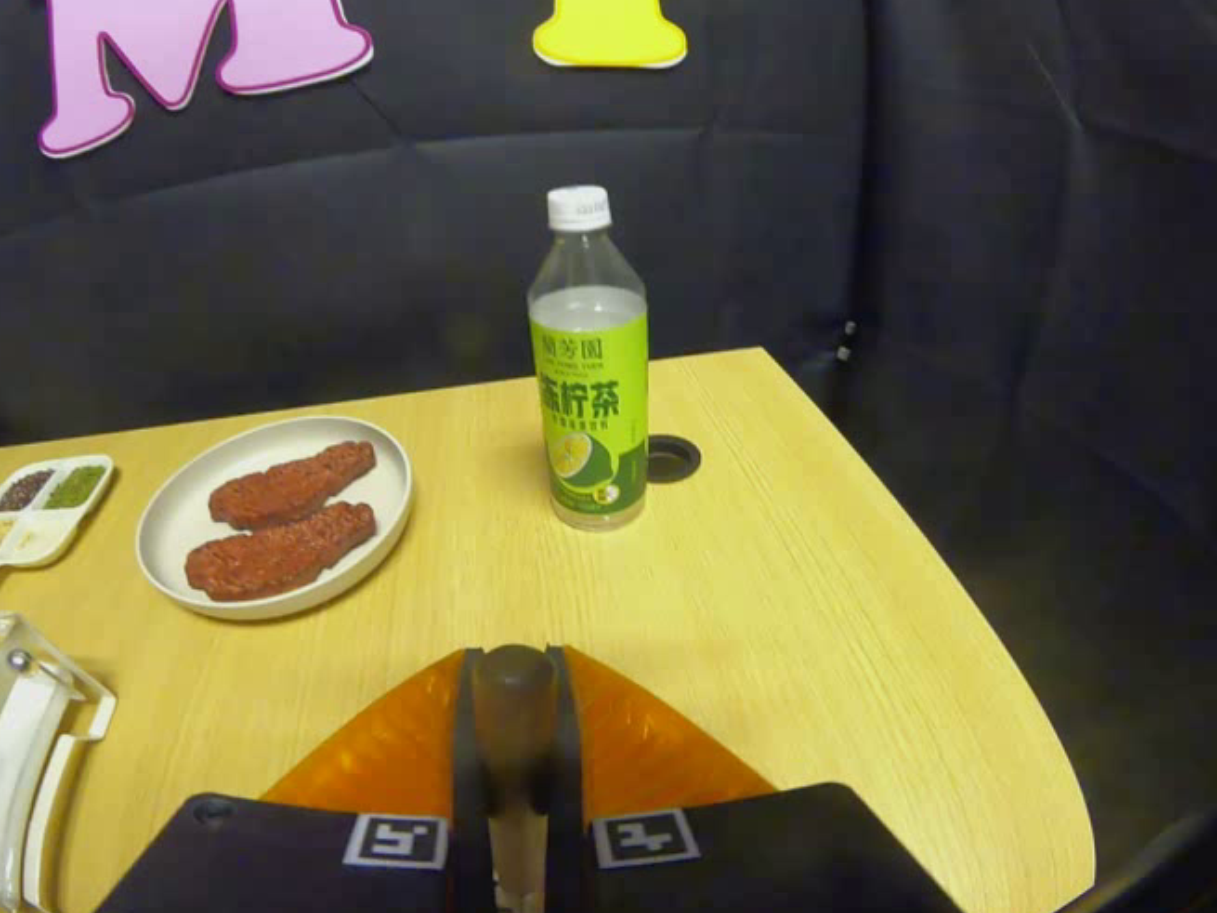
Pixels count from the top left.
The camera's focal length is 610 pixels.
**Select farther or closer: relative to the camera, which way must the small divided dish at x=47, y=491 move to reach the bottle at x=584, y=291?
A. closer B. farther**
A

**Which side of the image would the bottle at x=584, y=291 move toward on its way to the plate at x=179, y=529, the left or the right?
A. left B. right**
A

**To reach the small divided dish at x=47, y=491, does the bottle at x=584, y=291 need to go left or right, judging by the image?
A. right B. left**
B

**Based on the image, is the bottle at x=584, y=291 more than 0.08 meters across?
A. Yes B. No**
B

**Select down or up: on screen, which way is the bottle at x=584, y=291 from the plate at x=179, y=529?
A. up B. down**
A

